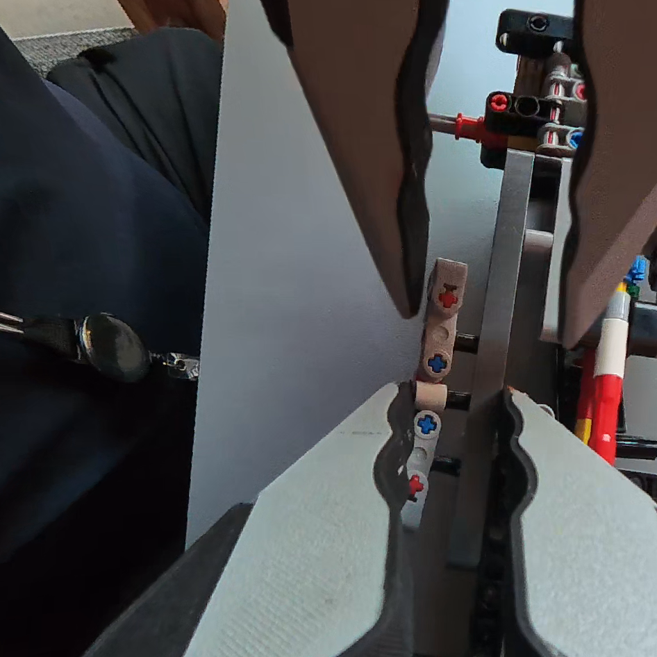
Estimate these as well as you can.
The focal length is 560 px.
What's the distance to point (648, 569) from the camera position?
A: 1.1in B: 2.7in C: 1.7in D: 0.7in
B
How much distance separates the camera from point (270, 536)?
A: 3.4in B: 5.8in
A
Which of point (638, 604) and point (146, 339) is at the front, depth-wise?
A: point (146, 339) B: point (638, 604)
B
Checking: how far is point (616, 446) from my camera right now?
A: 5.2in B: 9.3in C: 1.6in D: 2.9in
A
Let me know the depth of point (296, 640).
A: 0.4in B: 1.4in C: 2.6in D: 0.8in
C
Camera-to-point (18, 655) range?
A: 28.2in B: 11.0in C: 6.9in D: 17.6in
B
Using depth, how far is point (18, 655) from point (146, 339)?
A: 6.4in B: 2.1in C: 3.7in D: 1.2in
A
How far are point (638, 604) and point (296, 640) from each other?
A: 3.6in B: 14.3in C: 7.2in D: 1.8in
D
